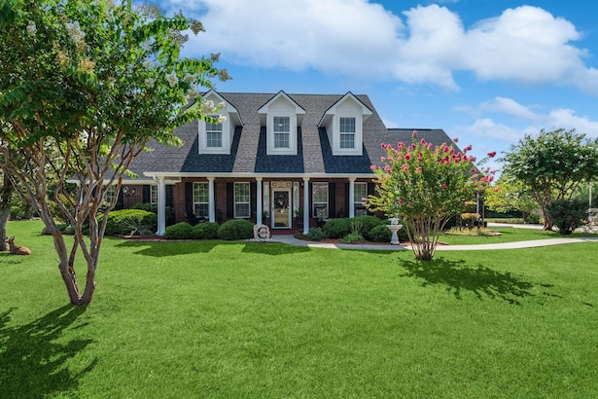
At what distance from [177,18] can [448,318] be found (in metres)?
6.58

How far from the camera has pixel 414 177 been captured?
350 inches

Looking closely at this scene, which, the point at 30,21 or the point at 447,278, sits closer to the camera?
the point at 30,21

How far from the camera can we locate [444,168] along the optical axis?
868 centimetres

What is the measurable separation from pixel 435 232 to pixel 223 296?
6252 millimetres

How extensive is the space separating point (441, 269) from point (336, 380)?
586 cm

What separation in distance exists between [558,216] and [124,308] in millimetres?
18416

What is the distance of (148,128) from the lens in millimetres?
5170

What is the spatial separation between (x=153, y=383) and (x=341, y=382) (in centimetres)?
211

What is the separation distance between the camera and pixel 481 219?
1906 cm

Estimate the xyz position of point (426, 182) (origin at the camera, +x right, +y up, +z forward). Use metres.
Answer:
(3.49, 0.47, 8.74)

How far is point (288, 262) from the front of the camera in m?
9.09

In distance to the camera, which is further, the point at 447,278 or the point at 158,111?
the point at 447,278

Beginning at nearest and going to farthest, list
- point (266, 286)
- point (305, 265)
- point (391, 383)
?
1. point (391, 383)
2. point (266, 286)
3. point (305, 265)

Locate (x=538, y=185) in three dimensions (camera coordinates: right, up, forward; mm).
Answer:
(13707, 809, 18325)

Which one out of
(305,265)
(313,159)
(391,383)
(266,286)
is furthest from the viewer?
(313,159)

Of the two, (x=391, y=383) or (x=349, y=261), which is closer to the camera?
(x=391, y=383)

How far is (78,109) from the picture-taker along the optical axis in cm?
437

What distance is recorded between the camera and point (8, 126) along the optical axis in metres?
5.63

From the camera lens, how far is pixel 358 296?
6.33 metres

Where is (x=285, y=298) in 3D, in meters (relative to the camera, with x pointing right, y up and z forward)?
(-0.27, -1.93, 6.18)

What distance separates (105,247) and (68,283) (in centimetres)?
612

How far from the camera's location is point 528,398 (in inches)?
133
